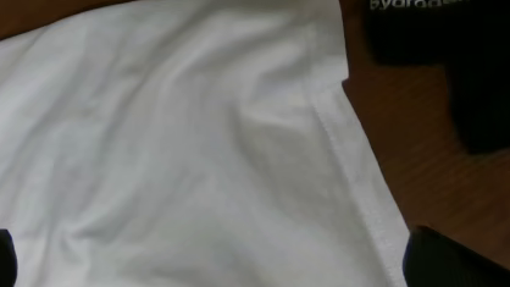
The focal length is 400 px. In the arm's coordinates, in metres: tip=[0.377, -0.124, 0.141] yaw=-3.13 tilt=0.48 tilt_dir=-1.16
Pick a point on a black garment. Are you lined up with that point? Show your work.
Black garment: pixel (480, 32)
Where the gripper would land: (256, 175)
Gap right in the picture ≈ 0.116 m
Gap up in the picture ≈ 0.079 m
Picture right, in the arm's axes = (cos(yaw), sin(yaw)) = (cos(-3.13), sin(-3.13)) = (-1.000, -0.012)
Picture up, in the arm's axes = (-sin(yaw), cos(yaw)) = (0.012, -1.000)
Move = gap right × picture right + gap up × picture up = 0.116 × (-1.000, -0.012) + 0.079 × (0.012, -1.000) = (-0.115, -0.080) m
New position = tip + move = (0.377, -0.124) + (-0.115, -0.080) = (0.262, -0.204) m
Distance to move = √((-0.115)² + (-0.080)²) = 0.140 m
Lined up (within 0.02 m)? 0.140 ≥ 0.02, so no
